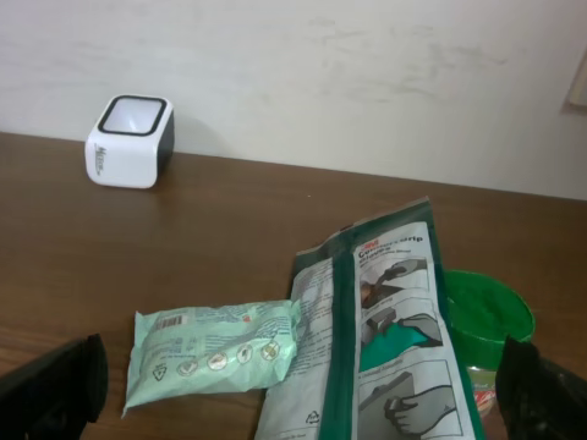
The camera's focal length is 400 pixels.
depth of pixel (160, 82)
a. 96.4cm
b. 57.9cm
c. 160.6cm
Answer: b. 57.9cm
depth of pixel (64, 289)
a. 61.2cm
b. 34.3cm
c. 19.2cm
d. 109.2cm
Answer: b. 34.3cm
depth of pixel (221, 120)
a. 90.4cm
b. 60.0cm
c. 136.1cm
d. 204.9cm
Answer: b. 60.0cm
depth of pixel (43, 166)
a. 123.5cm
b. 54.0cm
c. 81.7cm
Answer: b. 54.0cm
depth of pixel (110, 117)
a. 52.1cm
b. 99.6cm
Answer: a. 52.1cm
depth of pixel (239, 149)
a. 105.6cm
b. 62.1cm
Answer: b. 62.1cm
